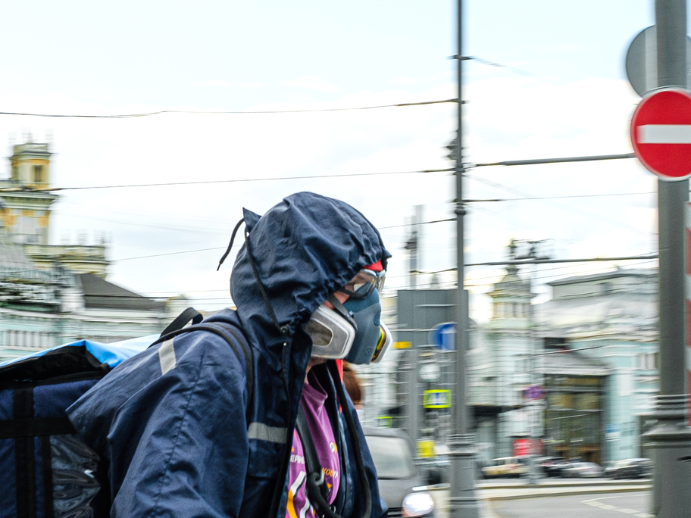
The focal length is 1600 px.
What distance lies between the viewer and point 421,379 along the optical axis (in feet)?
123

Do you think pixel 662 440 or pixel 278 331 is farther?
pixel 662 440

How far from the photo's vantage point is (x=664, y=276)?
1181 cm

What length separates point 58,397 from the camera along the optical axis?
10.4 feet

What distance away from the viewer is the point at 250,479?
9.54 ft

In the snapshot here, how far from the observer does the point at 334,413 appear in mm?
3294

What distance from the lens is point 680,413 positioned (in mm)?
11673

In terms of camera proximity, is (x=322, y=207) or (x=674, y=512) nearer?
(x=322, y=207)

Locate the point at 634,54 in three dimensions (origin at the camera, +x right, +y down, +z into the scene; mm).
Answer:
(2178, -1543, 12268)

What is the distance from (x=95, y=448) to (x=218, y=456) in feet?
1.04

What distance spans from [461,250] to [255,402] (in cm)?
2294

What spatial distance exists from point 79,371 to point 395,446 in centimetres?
1311

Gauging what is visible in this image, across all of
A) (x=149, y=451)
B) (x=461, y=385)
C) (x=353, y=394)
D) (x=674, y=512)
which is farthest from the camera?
(x=461, y=385)

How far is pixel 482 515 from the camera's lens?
2685 centimetres

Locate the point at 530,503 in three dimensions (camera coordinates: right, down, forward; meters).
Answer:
(4.57, 6.05, 39.93)

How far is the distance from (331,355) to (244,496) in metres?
0.33

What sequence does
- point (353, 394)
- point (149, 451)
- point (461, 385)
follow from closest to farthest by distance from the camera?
point (149, 451) < point (353, 394) < point (461, 385)

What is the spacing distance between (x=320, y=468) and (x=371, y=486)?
18cm

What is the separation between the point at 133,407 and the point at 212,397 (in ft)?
0.51

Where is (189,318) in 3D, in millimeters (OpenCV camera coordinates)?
(-317, 121, 3224)

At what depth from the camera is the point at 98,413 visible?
9.60 feet

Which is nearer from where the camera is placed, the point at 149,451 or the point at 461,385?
the point at 149,451

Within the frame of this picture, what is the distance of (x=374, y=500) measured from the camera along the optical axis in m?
3.29
